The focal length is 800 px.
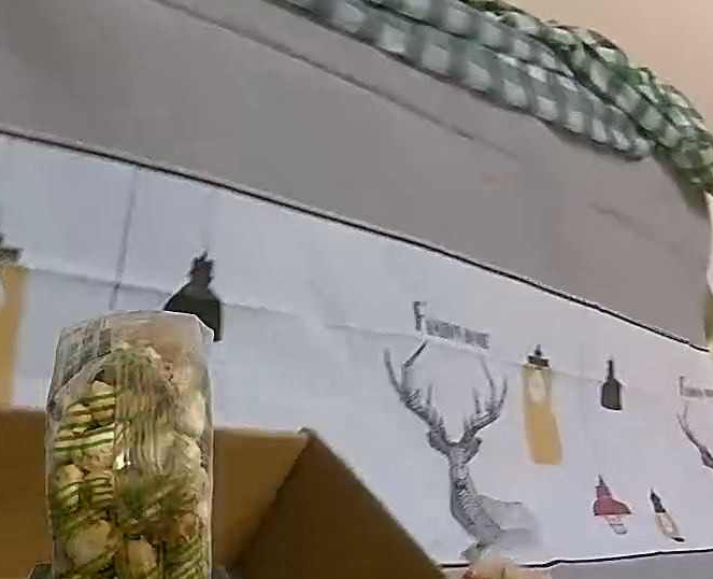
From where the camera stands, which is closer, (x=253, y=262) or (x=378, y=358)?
(x=253, y=262)

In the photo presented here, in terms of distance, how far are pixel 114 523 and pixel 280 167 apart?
584 millimetres

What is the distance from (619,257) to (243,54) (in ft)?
2.106

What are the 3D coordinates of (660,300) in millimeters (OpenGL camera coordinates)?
(471, -5, -1165)

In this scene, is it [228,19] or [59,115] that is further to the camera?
[228,19]

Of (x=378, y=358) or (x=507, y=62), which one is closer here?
(x=378, y=358)

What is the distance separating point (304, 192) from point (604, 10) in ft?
2.388

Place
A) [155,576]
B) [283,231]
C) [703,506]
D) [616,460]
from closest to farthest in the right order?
[155,576]
[283,231]
[616,460]
[703,506]

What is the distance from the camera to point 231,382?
0.641m

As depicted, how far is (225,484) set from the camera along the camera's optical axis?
1.383ft

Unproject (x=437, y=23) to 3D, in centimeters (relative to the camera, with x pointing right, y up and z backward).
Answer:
(9.1, 26.5, -77.3)

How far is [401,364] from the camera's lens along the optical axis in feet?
2.494

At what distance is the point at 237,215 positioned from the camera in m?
0.645

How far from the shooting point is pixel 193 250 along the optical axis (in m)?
0.618

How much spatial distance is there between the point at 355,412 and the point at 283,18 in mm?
349

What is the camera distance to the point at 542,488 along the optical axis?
84.6 centimetres

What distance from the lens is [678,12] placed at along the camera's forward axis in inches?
50.27

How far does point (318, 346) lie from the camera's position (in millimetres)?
700

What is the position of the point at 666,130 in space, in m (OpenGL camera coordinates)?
(0.465, 0.237, -1.101)

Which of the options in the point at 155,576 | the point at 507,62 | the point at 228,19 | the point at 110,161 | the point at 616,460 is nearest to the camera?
the point at 155,576

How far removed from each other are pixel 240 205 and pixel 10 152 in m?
0.196

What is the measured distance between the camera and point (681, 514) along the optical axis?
1.013 metres

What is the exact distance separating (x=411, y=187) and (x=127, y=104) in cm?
30.5
